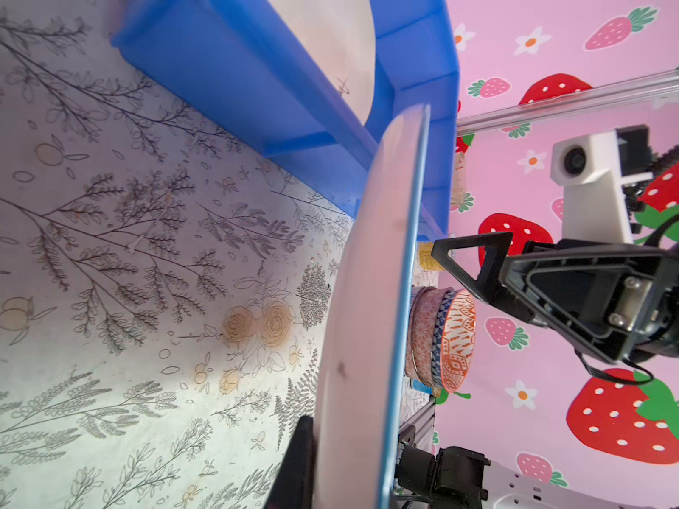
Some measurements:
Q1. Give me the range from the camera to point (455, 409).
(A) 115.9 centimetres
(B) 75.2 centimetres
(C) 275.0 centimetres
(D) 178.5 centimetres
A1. B

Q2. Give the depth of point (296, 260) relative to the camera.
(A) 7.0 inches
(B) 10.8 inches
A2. B

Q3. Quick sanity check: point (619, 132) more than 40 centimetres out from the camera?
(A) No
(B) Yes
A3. A

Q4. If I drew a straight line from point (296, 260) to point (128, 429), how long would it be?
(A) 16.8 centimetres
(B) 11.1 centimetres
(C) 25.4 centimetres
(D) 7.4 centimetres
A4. A

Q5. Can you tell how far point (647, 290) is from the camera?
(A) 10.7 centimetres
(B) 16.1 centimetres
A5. B

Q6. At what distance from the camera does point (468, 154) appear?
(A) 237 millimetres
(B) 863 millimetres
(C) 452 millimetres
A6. B

